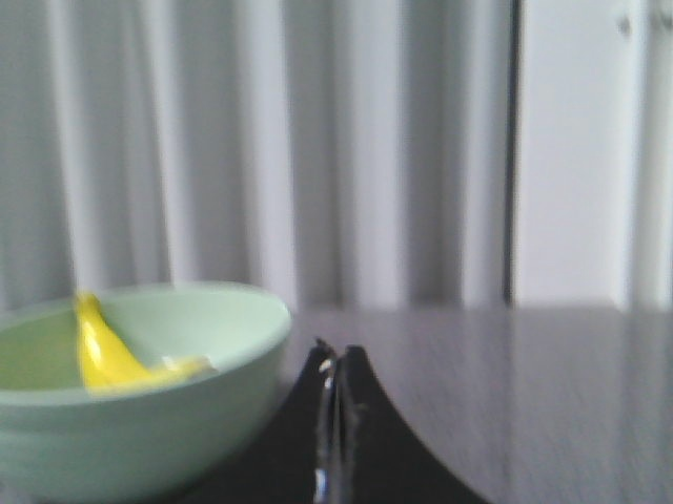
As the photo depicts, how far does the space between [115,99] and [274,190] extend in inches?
9.42

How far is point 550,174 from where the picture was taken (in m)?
0.61

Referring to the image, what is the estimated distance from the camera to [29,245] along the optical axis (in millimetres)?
714

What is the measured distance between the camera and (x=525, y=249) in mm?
636

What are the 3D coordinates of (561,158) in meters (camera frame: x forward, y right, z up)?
(0.611, 0.260, 0.098)

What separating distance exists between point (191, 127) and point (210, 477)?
459 mm

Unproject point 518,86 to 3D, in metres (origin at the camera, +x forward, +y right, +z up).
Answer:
(0.609, 0.209, 0.182)

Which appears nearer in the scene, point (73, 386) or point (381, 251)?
point (73, 386)

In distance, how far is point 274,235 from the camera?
67.2cm

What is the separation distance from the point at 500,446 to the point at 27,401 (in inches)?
10.24

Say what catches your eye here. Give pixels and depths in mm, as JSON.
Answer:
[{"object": "green bowl", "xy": [158, 421], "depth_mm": 243}]

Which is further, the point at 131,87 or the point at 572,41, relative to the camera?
the point at 131,87

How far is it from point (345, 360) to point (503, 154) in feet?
1.87

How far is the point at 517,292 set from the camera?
2.002ft

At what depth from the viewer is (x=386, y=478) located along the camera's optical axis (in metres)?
0.07

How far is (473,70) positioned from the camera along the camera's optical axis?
2.003ft

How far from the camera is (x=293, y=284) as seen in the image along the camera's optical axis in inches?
26.48

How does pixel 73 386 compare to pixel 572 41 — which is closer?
pixel 73 386
